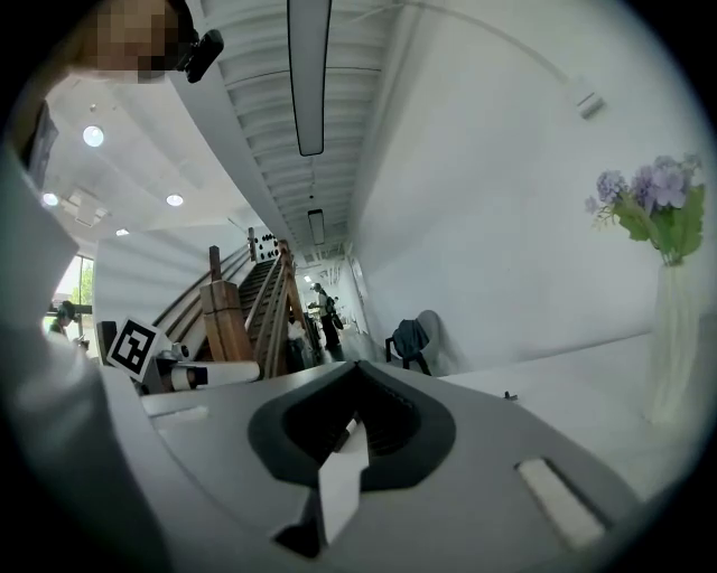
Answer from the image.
Point [376, 140] or point [374, 178]: which one is nearer the camera?
=> Point [376, 140]
Measure the straight-line distance from point [444, 189] to point [374, 178]. [m]
=> 0.97 m
distance from camera to point [230, 303] (m)?
=> 0.73 m
distance camera point [424, 251]
[m]
=> 1.11 m
